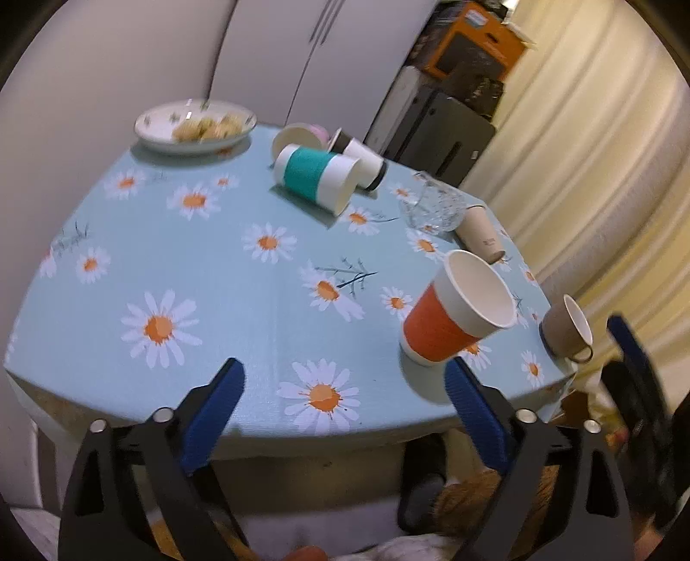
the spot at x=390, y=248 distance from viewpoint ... 0.325 meters
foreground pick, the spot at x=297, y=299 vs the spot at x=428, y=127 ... the spot at x=297, y=299
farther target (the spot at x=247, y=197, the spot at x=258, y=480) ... the spot at x=258, y=480
